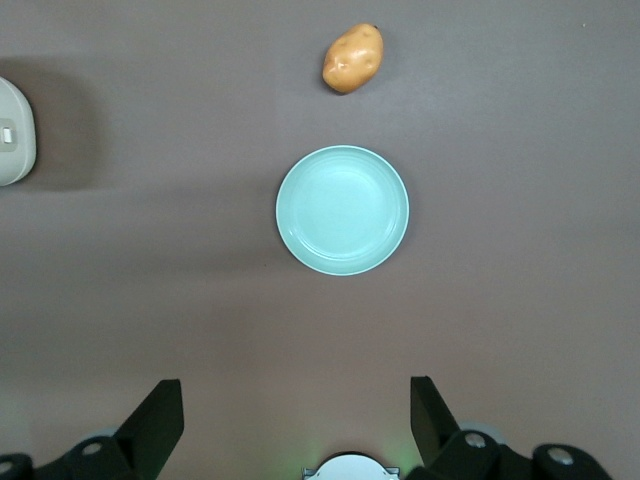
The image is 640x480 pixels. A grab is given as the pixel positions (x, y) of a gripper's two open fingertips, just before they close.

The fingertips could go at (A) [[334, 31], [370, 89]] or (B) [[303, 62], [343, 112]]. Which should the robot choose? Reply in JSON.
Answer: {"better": "A", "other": "slips"}

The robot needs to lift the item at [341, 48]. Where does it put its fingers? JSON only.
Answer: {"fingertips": [[333, 34], [373, 86]]}

